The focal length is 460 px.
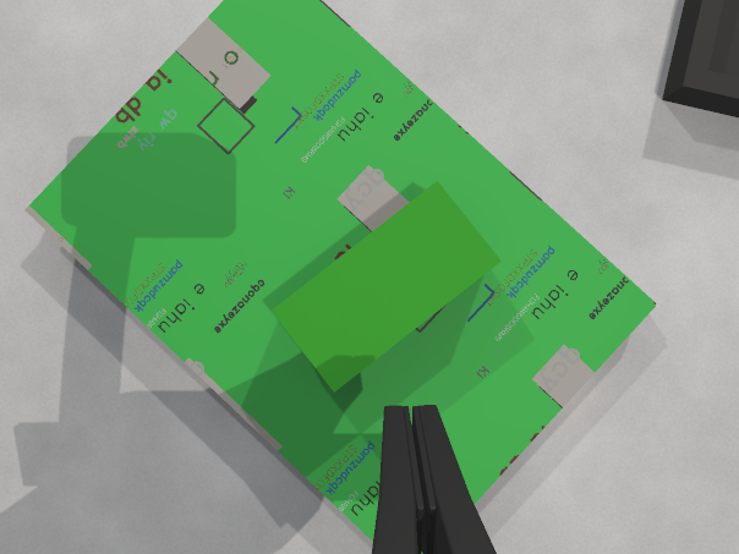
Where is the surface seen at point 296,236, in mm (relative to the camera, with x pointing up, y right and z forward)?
(14, -25, 158)

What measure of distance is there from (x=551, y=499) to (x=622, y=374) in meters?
0.051

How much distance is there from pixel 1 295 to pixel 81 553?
9.8cm

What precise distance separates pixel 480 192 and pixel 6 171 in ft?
0.569

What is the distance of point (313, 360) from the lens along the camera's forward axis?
0.139 metres

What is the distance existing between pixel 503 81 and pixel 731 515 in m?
0.175

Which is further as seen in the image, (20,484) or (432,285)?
(20,484)

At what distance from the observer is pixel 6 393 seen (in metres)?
0.169

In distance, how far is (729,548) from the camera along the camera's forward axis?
0.161 metres

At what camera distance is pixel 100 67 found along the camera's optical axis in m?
0.173

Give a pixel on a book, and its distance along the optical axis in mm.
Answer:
(289, 193), 159 mm

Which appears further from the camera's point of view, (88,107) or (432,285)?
(88,107)

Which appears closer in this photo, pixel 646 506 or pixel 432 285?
pixel 432 285

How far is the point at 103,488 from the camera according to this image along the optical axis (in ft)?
0.549

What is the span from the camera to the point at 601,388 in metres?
0.164

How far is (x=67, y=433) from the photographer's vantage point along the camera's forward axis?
0.168 m

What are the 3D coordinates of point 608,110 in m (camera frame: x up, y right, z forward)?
(0.061, 0.088, 0.167)

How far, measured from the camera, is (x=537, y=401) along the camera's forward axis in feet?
0.505

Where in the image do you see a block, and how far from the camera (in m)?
(386, 286), 0.139 m
